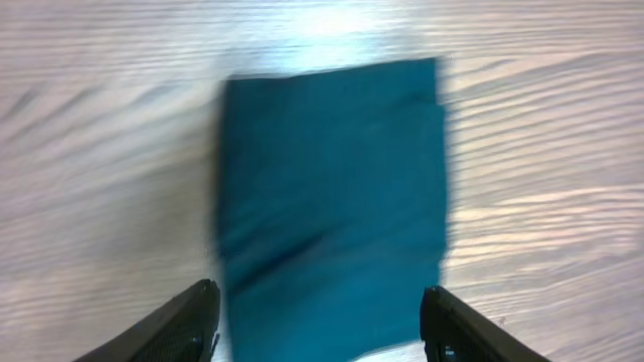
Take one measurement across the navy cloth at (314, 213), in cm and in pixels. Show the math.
Real size ≈ 17.7 cm
Endpoints: (218, 217), (446, 208)
Size in pixels = sqrt((446 - 218)^2 + (217 - 208)^2) = 228 px
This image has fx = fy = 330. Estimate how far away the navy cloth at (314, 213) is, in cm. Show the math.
Distance = focal length * real size / size in pixels = 330 * 17.7 / 228 = 25.6 cm
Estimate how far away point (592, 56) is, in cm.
28.0
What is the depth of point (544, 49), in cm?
27.0
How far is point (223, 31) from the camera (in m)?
0.220
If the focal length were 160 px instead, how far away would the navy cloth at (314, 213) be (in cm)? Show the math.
Distance = focal length * real size / size in pixels = 160 * 17.7 / 228 = 12.4 cm
